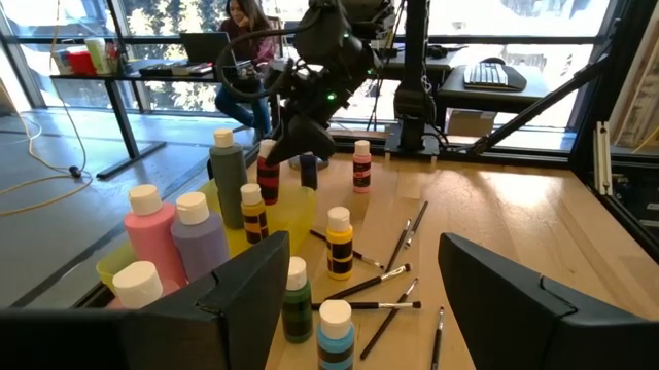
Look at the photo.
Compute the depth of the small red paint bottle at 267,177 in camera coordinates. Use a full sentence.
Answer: The depth of the small red paint bottle at 267,177 is 0.51 meters.
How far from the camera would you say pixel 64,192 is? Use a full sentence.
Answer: Looking through the camera, pixel 64,192 is about 2.38 meters away.
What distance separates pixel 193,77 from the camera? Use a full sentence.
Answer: The photo places pixel 193,77 at a depth of 2.01 meters.
